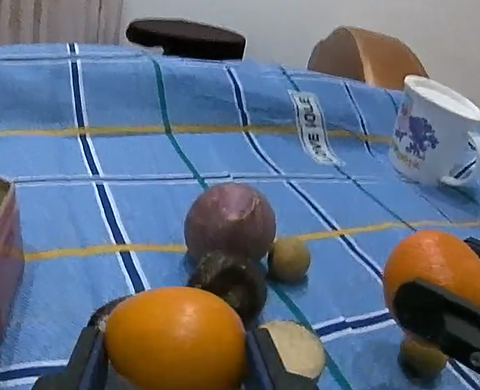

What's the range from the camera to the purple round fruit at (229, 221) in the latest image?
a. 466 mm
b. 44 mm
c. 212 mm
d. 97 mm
c.
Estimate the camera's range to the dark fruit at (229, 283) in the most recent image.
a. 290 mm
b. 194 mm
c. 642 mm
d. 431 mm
b.
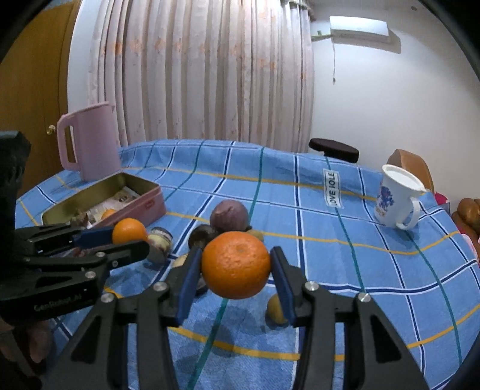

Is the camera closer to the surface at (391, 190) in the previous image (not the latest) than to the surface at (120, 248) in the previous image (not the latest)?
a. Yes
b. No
b.
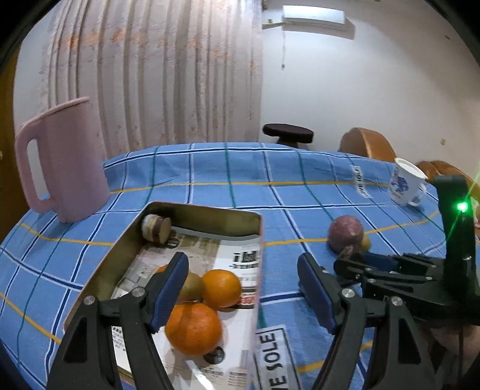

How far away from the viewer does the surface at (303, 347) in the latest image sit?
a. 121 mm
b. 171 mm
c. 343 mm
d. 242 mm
a.
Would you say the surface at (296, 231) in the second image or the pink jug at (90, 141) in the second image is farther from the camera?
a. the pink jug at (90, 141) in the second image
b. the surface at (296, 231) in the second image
a.
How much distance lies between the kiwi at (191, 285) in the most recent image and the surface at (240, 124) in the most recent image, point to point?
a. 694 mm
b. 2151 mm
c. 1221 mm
b.
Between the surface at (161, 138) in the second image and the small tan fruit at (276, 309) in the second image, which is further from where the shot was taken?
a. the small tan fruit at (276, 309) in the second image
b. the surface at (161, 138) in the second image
b.
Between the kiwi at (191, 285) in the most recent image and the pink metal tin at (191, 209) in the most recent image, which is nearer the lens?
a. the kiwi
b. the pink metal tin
a.
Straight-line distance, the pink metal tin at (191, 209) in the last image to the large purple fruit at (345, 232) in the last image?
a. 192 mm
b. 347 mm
a.
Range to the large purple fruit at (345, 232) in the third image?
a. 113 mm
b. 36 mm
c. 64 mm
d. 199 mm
d.
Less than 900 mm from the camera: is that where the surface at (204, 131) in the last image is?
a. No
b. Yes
a.
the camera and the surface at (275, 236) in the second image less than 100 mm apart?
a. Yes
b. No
b.
